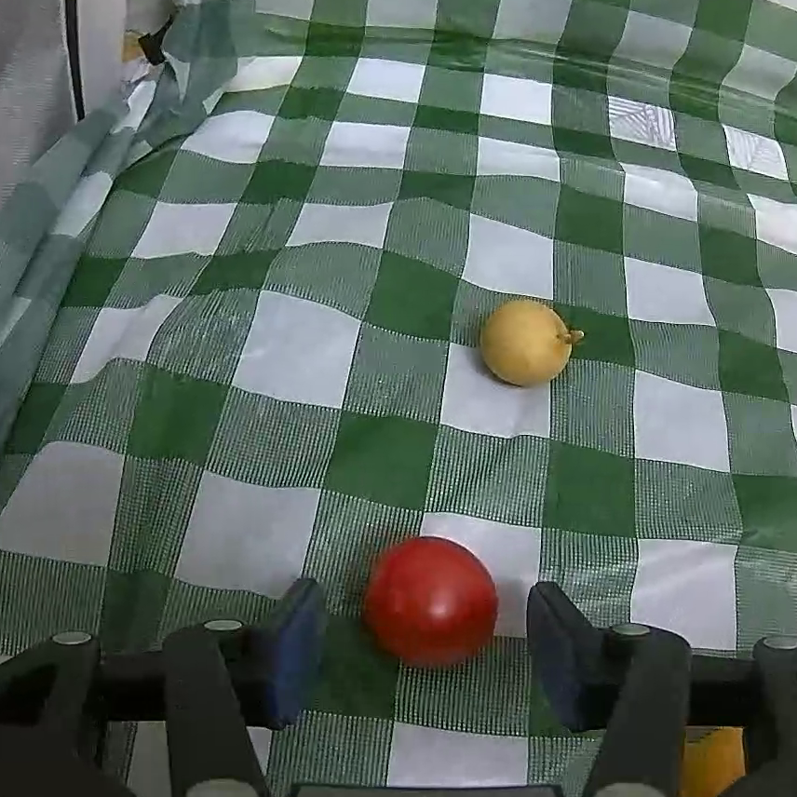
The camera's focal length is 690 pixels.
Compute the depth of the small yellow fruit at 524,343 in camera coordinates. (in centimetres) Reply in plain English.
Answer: From the viewpoint of this photo, the small yellow fruit at 524,343 is 19.4 centimetres away.
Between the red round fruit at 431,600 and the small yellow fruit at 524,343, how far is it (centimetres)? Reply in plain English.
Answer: A string stretched from the small yellow fruit at 524,343 to the red round fruit at 431,600 would measure 8.6 centimetres.
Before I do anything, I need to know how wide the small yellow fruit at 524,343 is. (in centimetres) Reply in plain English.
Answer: The estimated width of the small yellow fruit at 524,343 is 2.8 centimetres.
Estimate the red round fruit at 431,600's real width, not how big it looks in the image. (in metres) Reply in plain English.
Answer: In reality, the red round fruit at 431,600 is 0.029 metres wide.
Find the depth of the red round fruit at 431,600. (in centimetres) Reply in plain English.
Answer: Looking through the camera, the red round fruit at 431,600 is about 13.7 centimetres away.
